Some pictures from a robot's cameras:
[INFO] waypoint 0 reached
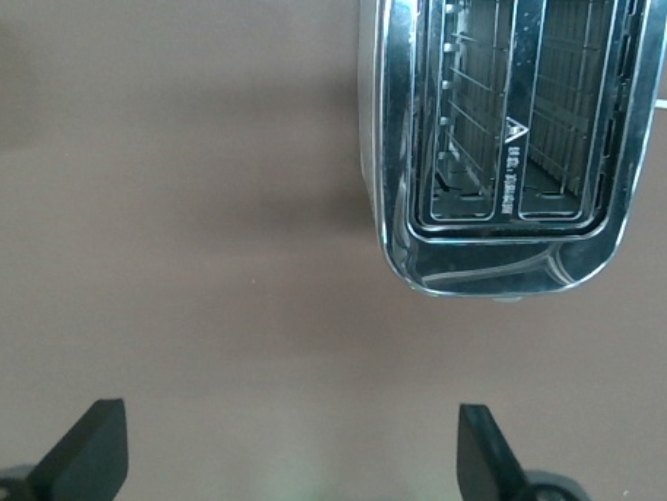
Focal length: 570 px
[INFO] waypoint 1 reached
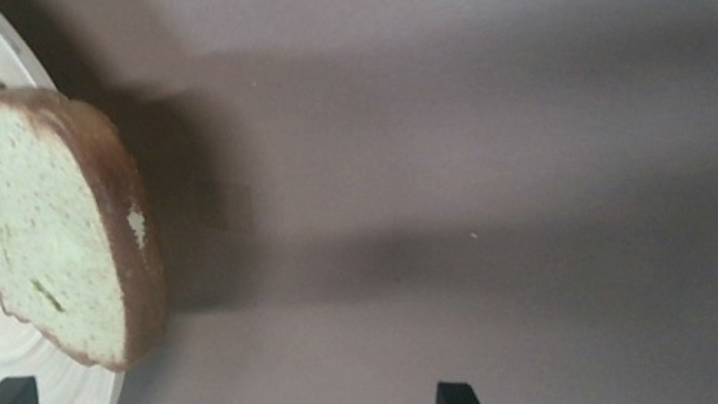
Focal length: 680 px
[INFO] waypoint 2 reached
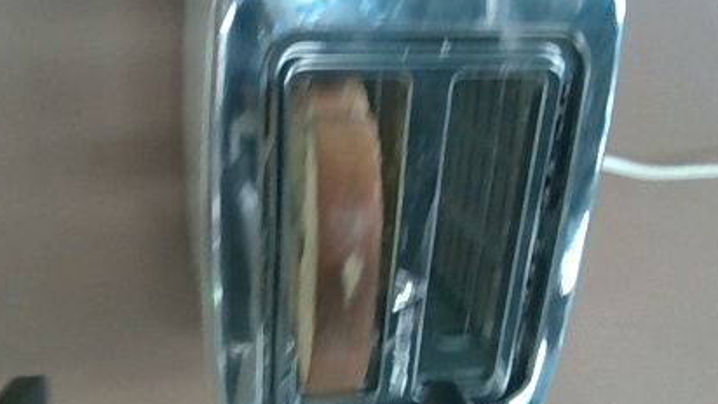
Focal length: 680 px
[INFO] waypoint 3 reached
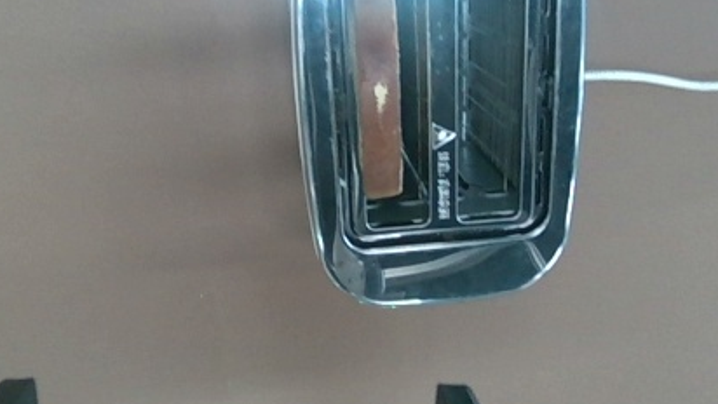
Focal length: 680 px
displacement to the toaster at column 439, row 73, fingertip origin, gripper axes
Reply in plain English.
To get to the toaster at column 439, row 73: 0.094 m right, 0.079 m up and 0.207 m forward.

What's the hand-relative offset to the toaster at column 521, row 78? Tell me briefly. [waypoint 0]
Looks like 0.113 m right, 0.114 m up and 0.154 m forward.

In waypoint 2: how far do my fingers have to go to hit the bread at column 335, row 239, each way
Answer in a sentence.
It's 0.025 m right, 0.030 m up and 0.041 m forward.

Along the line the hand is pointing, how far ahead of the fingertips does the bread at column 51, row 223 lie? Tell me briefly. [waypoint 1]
About 0.101 m along the axis.

